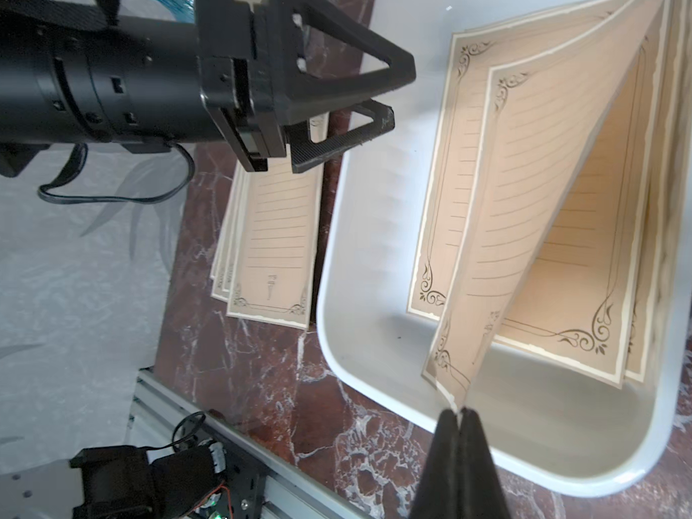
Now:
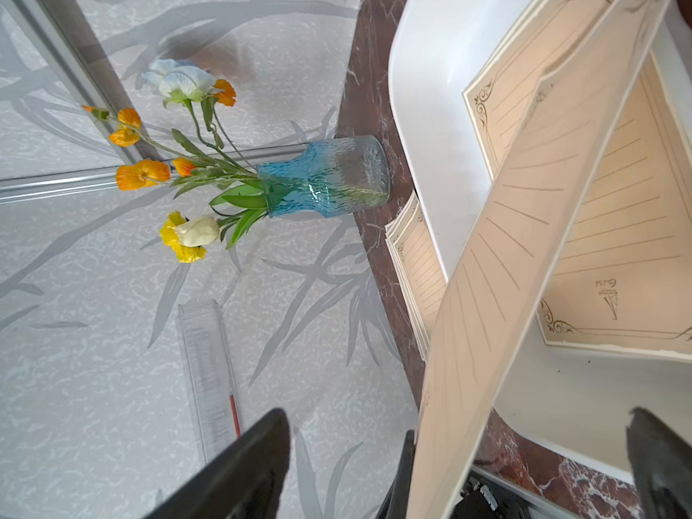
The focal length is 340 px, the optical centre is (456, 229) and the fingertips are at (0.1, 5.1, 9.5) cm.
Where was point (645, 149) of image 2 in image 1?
[605, 168]
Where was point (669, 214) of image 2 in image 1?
[596, 228]
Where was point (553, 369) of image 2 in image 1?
[393, 334]
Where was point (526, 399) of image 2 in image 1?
[352, 349]
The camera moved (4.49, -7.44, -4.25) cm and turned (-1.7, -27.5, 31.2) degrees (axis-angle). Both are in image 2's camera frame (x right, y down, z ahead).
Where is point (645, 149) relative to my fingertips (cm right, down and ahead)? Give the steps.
Same point in image 1: (605, 168)
Lens distortion: small
With the camera's turn undone = (605, 168) rotated by (1.7, 27.5, -31.2) degrees = (775, -20)
Disparity in y = -20 - 149 = -169 px
Pixels from centre = -20 - 229 = -249 px
Depth = (focal length · move down - pixels from centre · move ahead) / disparity = (340 · (-7.44) - (-249) · (-4.25)) / (-169) = (-2529.6 - 1058.25) / (-169) = -3587.85 / (-169) = 21.2 cm
Right of the camera ≈ 11.9 cm
Down from the camera ≈ -4.7 cm
Offset = (right, down, depth) - fingertips = (11.9, -4.7, 21.2) - (0.1, 5.1, 9.5) = (11.8, -9.8, 11.7) cm
Between the fingers? no
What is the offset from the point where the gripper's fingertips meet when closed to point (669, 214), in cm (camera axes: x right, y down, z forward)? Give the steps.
Same point in image 1: (596, 228)
Lens distortion: small
With the camera's turn undone = (596, 228) rotated by (1.7, 27.5, -31.2) degrees = (811, 57)
Disparity in y = 57 - 214 = -157 px
Pixels from centre = 57 - 229 = -172 px
Depth = (focal length · move down - pixels from centre · move ahead) / disparity = (340 · (-7.44) - (-172) · (-4.25)) / (-157) = (-2529.6 - 731) / (-157) = -3260.6 / (-157) = 20.8 cm
Right of the camera = (x - centre x) · depth / focal length = (669 - 456) · 20.8 / 340 = 13.0 cm
Down from the camera = (y - centre y) · depth / focal length = (214 - 229) · 20.8 / 340 = -0.9 cm
Offset = (right, down, depth) - fingertips = (13.0, -0.9, 20.8) - (0.1, 5.1, 9.5) = (12.9, -6.0, 11.3) cm
Between the fingers? no
